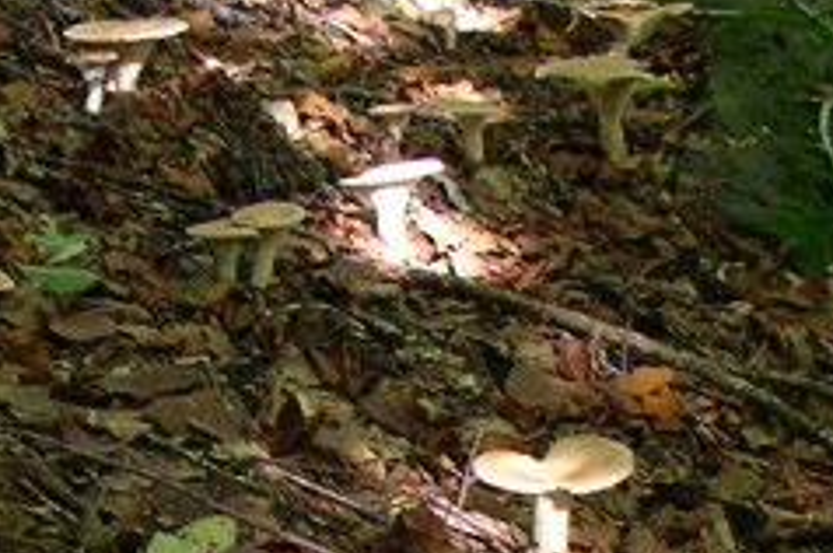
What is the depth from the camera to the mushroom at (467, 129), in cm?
277.3
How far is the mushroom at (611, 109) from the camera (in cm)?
260.0
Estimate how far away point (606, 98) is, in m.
2.546
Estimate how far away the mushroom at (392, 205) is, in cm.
239.9
